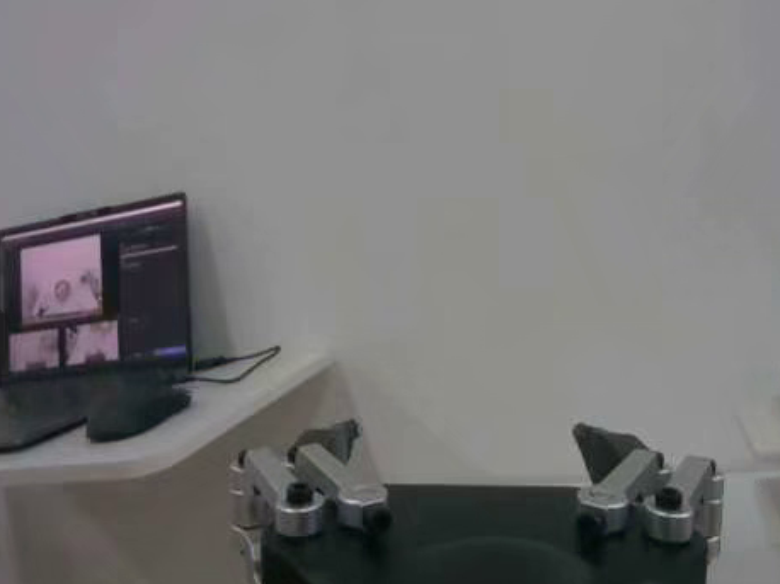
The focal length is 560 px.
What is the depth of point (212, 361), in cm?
81.1
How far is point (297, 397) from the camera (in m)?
0.810
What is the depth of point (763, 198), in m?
0.635
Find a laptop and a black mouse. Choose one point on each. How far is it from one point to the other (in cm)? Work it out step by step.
Laptop: at (94, 305), depth ≈ 82.4 cm
Black mouse: at (125, 416), depth ≈ 51.4 cm
Gap in the image plane ≈ 24.4 cm
Depth gap = 82.4 − 51.4 = 31.0 cm
Distance = √(gap in the image plane² + depth gap²) = √(24.4² + 31.0²) = 39.5 cm
